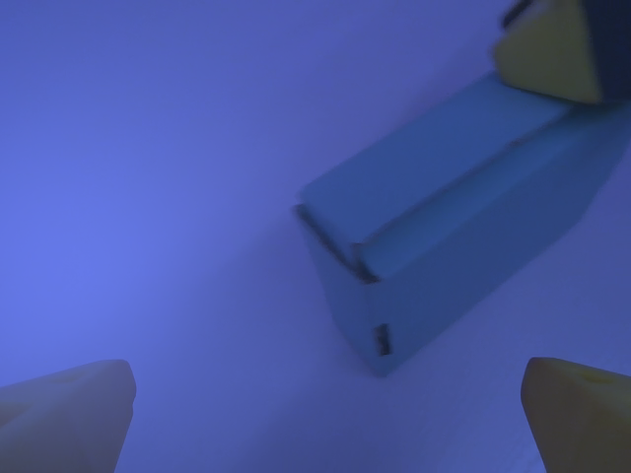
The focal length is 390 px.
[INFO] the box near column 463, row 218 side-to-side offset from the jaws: right by 45 millimetres
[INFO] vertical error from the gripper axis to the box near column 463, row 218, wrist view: up by 23 millimetres
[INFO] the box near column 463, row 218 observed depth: 122 millimetres
